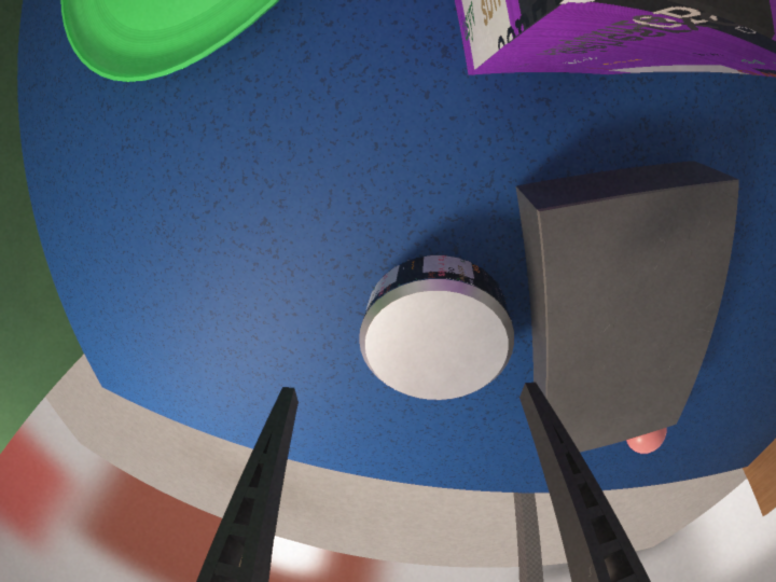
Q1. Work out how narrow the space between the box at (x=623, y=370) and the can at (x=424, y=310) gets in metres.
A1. 0.015 metres.

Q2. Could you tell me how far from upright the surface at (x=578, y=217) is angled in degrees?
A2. 90°.

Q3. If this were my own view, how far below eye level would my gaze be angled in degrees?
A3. 58°.

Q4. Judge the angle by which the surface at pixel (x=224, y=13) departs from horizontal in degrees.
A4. 14°.

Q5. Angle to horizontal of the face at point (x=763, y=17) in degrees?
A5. 0°.

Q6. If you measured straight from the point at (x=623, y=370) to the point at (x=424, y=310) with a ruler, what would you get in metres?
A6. 0.125 metres.

